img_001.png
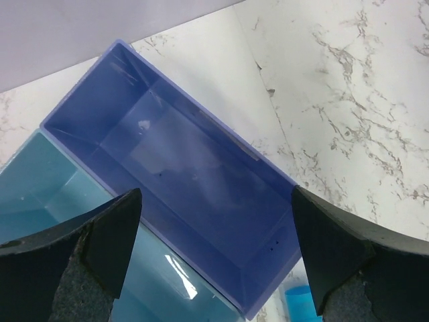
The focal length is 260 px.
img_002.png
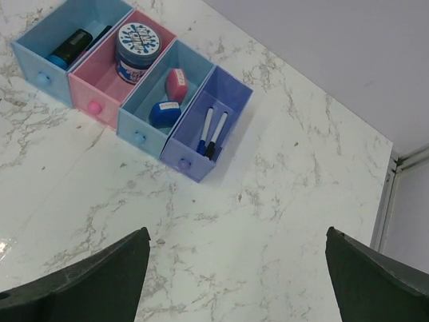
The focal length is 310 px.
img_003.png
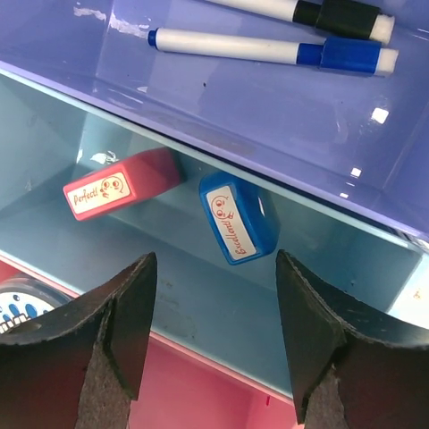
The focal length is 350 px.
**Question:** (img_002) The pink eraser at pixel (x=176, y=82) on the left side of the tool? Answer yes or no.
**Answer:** yes

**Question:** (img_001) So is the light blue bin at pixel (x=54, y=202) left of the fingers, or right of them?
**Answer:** I'd say left.

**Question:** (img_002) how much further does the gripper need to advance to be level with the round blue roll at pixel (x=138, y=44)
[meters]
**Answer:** Approx. 0.385 meters.

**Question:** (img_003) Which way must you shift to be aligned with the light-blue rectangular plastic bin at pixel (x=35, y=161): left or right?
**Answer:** For the light-blue rectangular plastic bin at pixel (x=35, y=161), it's left.

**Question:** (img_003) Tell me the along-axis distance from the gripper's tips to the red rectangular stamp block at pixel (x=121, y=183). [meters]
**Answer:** 0.021 meters forward.

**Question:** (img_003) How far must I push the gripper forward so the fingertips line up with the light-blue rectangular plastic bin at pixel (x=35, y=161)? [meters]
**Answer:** The light-blue rectangular plastic bin at pixel (x=35, y=161) is 0.050 meters ahead.

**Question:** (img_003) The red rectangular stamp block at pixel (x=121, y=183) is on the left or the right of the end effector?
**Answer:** Should be left.

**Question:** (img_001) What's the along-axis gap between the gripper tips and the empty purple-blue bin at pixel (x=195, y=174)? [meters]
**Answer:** 0.053 meters or so.

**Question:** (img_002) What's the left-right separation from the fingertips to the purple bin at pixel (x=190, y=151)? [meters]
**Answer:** Close to 0.066 meters to the left.

